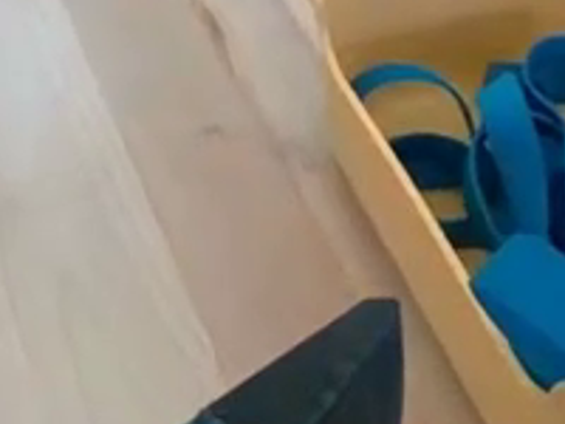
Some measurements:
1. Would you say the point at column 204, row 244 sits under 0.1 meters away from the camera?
no
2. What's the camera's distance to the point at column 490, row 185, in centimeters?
28.9 centimeters
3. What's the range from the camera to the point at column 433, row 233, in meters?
0.245 meters
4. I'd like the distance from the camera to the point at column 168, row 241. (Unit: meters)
0.305 meters
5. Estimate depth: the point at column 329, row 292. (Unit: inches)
11.6 inches
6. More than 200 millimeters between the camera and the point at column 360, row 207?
yes
